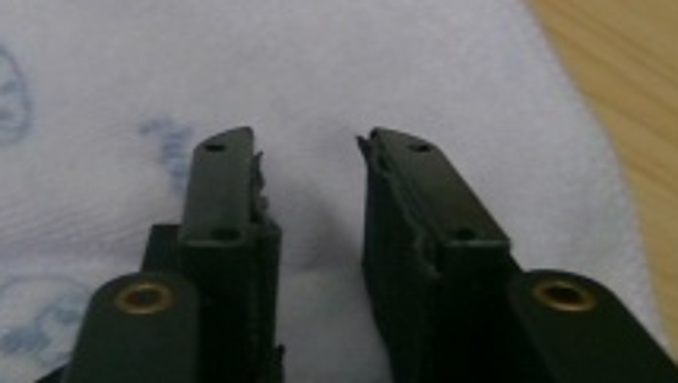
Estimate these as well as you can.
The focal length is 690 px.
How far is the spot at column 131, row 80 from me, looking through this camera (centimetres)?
It's about 10.9 centimetres away.
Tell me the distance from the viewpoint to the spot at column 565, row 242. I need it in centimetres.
The spot at column 565, row 242 sits about 12.3 centimetres away.
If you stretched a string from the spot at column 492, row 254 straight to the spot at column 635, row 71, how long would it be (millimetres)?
I'd say 98 millimetres.
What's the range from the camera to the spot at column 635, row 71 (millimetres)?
The depth is 155 millimetres.
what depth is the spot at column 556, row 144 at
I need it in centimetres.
The spot at column 556, row 144 sits about 14.2 centimetres away.
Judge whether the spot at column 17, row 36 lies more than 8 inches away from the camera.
No
